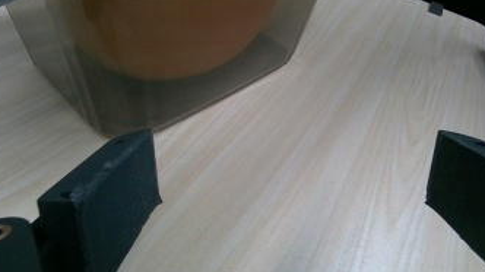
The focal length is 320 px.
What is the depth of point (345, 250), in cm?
18.2
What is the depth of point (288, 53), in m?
0.29
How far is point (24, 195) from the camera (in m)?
0.17
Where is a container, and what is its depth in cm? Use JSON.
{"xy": [154, 34], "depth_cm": 16.0}
